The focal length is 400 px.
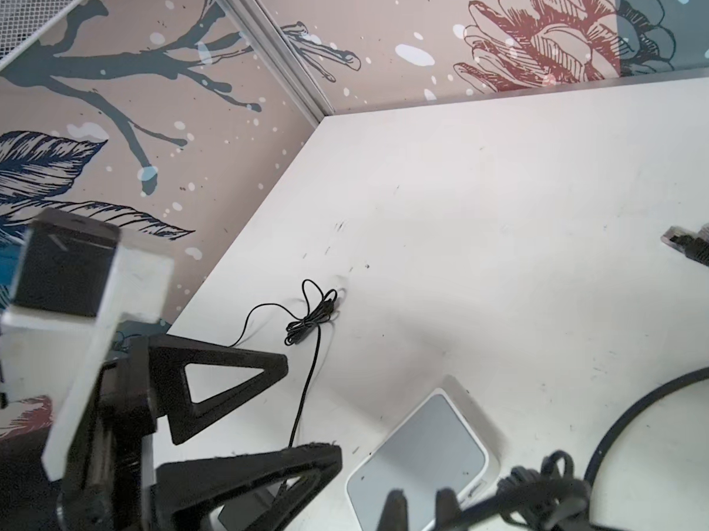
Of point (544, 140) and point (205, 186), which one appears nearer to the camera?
point (544, 140)

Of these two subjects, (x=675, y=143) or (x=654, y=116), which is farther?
(x=654, y=116)

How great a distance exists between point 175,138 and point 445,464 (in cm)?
63.6

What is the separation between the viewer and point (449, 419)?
27.5 cm

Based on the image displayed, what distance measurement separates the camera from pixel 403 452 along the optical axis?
0.28 meters

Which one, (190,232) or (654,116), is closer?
(654,116)

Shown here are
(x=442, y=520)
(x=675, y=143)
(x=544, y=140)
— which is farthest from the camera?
(x=544, y=140)

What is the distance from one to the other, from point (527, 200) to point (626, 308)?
146 millimetres

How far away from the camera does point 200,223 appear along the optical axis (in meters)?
0.74

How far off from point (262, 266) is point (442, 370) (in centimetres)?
34.7

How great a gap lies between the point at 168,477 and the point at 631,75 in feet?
1.73

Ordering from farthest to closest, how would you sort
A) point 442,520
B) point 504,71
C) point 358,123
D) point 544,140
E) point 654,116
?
1. point 358,123
2. point 504,71
3. point 544,140
4. point 654,116
5. point 442,520

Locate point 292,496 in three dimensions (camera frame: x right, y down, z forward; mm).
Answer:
(-27, 102, 189)

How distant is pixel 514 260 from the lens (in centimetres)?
34.1

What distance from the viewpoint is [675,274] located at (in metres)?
0.25

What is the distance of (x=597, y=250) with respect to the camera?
29.6 centimetres

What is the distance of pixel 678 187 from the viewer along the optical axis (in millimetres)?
281

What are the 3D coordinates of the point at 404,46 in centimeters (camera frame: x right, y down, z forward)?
(7.8, -29.9, 58.5)

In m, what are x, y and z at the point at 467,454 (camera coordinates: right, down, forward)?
(0.077, 0.120, 0.254)

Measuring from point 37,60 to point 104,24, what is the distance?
9.4cm

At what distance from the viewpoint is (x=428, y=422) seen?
28.4 cm

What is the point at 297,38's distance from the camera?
71.7 centimetres

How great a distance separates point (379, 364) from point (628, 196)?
26.0 centimetres
